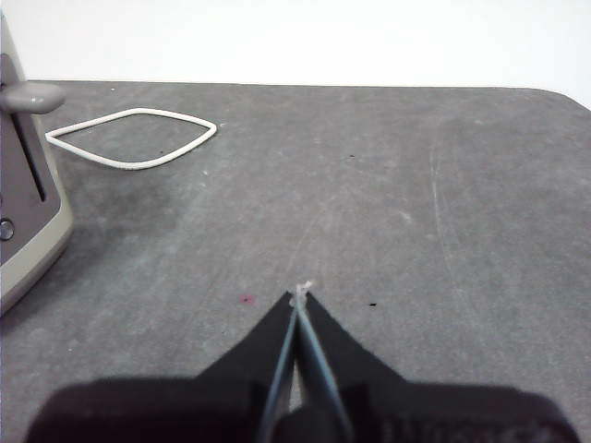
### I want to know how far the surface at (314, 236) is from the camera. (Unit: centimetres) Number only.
36.0

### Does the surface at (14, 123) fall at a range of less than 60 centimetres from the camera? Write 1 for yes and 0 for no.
1

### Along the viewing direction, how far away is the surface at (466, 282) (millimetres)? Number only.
313

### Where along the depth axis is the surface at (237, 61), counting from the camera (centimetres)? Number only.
71.4

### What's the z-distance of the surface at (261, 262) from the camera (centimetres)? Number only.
33.0

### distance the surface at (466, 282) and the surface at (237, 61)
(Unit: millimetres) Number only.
563

